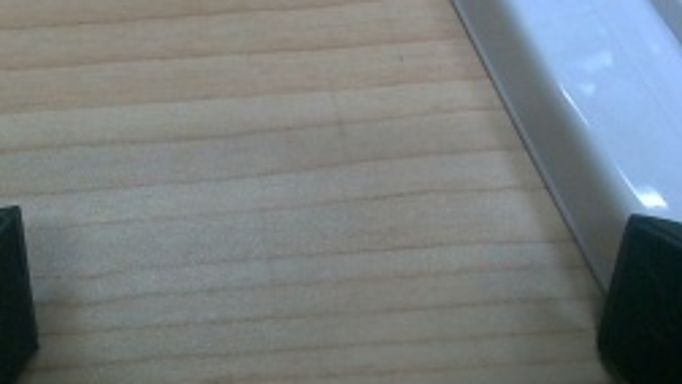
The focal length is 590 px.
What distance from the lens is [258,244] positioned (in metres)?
0.102

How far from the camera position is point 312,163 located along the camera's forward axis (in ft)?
0.362

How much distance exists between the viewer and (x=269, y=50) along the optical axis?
121 millimetres

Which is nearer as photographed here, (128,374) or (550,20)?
(128,374)

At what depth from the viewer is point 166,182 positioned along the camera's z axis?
105mm

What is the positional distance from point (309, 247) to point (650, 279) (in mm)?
50

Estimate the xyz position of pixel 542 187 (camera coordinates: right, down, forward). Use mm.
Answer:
(36, -1, 114)

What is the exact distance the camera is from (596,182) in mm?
108

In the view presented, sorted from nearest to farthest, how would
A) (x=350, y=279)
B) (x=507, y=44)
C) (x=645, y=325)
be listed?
(x=645, y=325) < (x=350, y=279) < (x=507, y=44)

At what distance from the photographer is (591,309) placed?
104 mm

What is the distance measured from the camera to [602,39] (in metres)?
0.121

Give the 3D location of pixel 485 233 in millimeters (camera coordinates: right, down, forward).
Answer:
(25, 8, 108)

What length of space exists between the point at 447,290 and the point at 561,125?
38 millimetres

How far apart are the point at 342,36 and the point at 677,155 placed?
65 millimetres

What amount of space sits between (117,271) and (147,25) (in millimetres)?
55

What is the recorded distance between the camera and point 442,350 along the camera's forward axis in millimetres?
97

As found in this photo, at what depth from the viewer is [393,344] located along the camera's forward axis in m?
0.097

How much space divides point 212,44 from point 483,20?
2.20 inches

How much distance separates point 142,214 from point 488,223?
62 mm

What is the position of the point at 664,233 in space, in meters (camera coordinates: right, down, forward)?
(0.040, 0.005, 0.078)

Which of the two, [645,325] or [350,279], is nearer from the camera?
[645,325]

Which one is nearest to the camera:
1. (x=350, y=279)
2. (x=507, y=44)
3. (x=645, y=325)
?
(x=645, y=325)
